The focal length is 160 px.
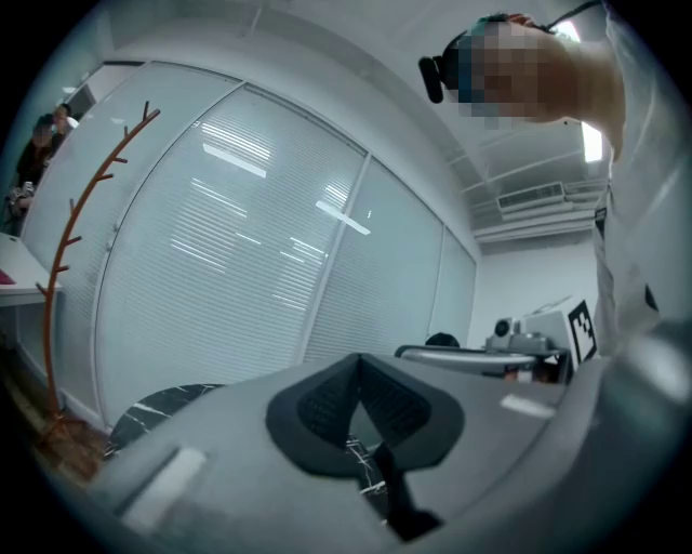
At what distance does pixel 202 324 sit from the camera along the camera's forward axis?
673 mm

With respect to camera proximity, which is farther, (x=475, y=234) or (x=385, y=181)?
(x=475, y=234)

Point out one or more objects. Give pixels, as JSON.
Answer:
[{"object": "marble table", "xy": [161, 407]}]

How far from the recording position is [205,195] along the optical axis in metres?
0.69

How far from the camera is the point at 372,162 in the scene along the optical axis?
1.33m

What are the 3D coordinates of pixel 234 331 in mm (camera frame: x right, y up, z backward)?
(-620, -305, -765)

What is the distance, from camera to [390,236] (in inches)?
54.44

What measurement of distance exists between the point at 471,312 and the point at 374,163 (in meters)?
2.58

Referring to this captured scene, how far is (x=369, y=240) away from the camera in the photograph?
1.27m

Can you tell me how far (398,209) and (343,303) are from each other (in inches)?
40.35

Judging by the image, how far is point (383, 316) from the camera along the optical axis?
131.0cm

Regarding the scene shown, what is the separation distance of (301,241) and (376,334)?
91.8cm

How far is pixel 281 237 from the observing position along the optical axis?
0.94 meters

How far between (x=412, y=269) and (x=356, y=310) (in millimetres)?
717

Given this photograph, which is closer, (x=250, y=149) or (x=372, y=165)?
(x=250, y=149)

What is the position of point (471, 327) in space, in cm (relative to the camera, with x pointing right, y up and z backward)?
(198.7, -81.9, -217.2)

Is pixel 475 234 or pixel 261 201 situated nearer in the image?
pixel 261 201

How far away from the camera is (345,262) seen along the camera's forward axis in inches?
45.48
